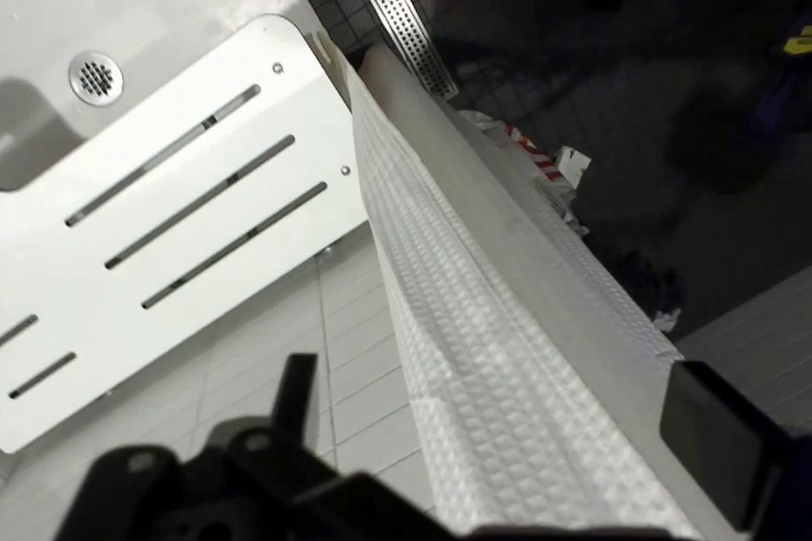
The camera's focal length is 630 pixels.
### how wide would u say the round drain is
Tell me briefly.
About 0.11 m.

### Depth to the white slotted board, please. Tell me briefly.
1.04 m, roughly.

